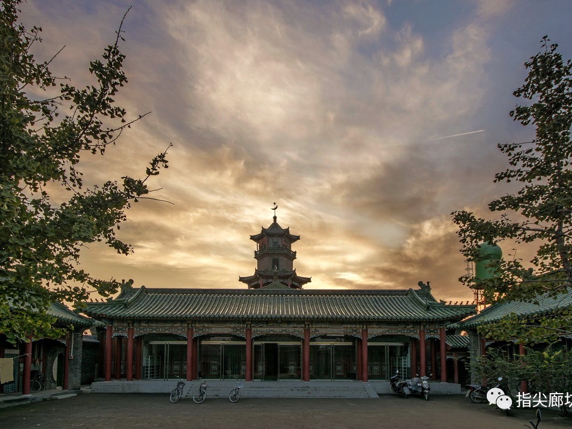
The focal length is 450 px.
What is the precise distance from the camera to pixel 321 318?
2597 cm

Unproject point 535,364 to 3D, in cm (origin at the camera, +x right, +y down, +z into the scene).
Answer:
(914, 550, 1658)

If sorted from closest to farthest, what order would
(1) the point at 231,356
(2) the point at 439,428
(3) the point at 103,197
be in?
(3) the point at 103,197 → (2) the point at 439,428 → (1) the point at 231,356

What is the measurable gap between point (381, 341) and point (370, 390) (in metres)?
3.80

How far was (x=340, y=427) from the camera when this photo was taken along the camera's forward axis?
48.7 feet

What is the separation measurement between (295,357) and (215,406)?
8594 mm

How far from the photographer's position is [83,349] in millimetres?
29752

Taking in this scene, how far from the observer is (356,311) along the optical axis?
2736 cm

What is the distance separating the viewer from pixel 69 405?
64.4ft

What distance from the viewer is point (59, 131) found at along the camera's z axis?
9.48m

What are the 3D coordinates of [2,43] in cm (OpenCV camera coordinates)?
(-553, -334, 869)

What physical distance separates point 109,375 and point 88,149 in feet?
63.5

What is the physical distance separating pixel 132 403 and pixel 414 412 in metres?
12.3

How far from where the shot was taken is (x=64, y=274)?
9164 millimetres

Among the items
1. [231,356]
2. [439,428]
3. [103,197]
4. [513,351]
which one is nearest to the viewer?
[103,197]

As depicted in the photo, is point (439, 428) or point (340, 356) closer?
point (439, 428)

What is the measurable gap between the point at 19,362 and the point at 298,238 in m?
33.6

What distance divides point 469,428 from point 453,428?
57 cm

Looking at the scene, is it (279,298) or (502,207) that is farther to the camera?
(279,298)

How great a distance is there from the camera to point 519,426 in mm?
15140

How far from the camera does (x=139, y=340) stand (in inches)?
1054

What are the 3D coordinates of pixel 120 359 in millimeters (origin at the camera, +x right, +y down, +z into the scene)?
(-10017, 8770, 27050)

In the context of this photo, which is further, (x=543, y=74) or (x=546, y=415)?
(x=546, y=415)
